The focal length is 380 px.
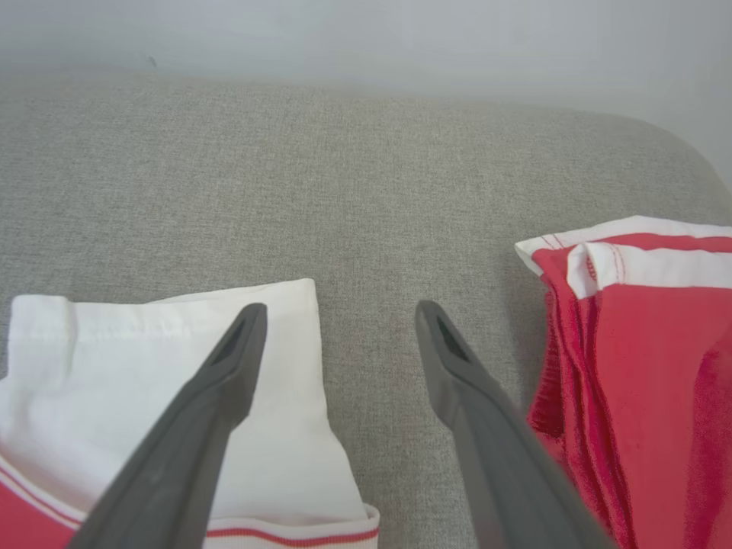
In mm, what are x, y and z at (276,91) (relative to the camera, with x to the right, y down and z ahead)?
(-61, -124, 262)

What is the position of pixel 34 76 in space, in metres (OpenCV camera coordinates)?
(-0.222, -0.133, 0.245)

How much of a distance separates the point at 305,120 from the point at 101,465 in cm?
21.5

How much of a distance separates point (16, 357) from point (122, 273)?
59mm

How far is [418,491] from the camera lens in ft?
0.516

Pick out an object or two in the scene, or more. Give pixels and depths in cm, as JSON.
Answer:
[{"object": "folded red garment", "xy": [659, 367], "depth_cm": 15.3}]

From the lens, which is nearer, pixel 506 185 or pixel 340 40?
pixel 506 185

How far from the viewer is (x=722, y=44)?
1.194 feet

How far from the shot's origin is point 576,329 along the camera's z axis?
0.150 meters

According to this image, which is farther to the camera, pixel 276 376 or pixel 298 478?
pixel 276 376

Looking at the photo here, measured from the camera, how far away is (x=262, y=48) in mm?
375

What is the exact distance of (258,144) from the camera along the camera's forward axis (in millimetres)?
232

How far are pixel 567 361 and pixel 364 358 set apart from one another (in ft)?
0.283

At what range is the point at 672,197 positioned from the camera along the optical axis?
27.4cm

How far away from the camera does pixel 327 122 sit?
0.250m

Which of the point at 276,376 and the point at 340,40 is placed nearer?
the point at 276,376

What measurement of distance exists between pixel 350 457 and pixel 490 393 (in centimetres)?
10.5

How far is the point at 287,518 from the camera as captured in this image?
129mm
